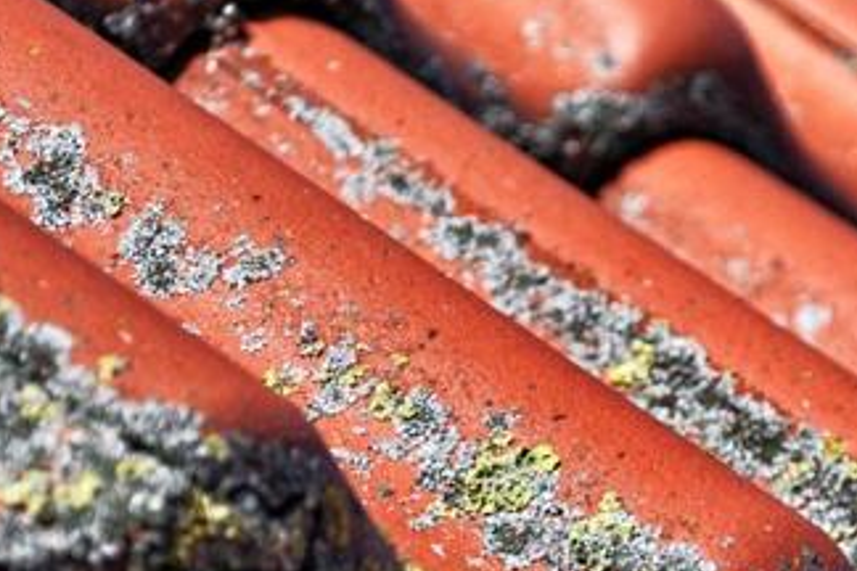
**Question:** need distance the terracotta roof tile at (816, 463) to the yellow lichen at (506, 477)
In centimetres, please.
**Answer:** 11.3 cm

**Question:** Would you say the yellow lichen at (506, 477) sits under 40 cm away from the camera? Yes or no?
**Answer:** no

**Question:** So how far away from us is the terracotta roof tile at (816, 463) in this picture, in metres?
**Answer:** 0.891 m

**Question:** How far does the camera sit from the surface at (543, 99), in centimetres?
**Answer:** 104.5 cm

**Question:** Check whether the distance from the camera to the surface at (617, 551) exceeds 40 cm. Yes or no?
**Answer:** yes

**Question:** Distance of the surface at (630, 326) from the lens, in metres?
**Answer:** 0.904 m

